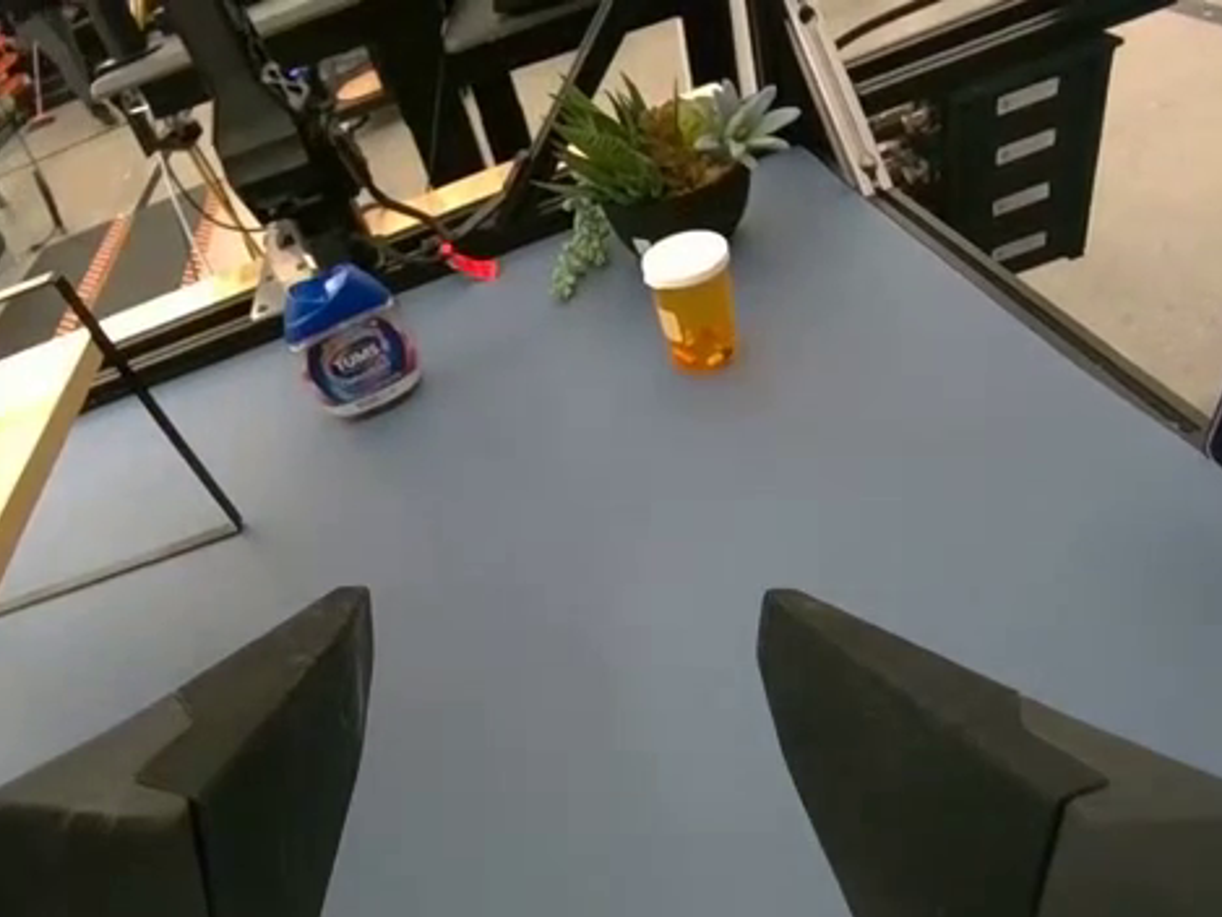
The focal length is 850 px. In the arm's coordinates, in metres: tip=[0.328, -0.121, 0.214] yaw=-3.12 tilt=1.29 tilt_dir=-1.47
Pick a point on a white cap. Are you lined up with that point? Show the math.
White cap: at (683, 259)
Where the gripper would land if lowered vertically: below the picture
Offset right in the picture: about 0.062 m
Offset up in the picture: about 0.352 m
Picture right, in the arm's axes = (cos(yaw), sin(yaw)) = (cos(-3.12), sin(-3.12)) = (-1.000, -0.022)
Picture up, in the arm's axes = (-sin(yaw), cos(yaw)) = (0.022, -1.000)
Move = offset right * picture right + offset up * picture up = 0.062 * (-1.000, -0.022) + 0.352 * (0.022, -1.000) = (-0.054, -0.353) m
New position = tip + move = (0.328, -0.121) + (-0.054, -0.353) = (0.274, -0.474) m
Distance to move = sqrt((-0.054)^2 + (-0.353)^2) = 0.357 m
Lined up (within 0.02 m)? 0.357 >= 0.02, so no
